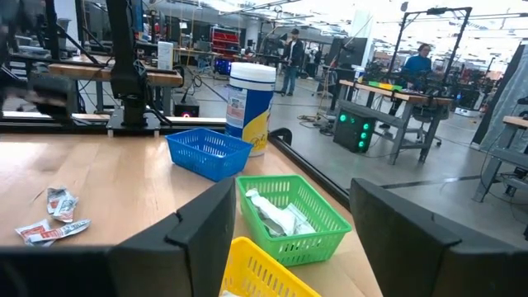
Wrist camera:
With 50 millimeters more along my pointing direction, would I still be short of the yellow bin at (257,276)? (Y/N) Y
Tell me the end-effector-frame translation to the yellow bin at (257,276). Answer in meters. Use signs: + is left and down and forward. +0.018, +0.159, +0.111
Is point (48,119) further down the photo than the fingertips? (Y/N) N
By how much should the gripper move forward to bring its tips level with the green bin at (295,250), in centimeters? 17.4
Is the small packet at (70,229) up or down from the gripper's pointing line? down
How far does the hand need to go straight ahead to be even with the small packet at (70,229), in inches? 7.5
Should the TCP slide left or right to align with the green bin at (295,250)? right
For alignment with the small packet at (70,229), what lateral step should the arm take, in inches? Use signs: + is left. +10.4
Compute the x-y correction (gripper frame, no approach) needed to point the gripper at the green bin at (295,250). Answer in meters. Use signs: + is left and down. -0.028, +0.181
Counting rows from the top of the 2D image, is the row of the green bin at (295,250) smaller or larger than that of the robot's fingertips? larger
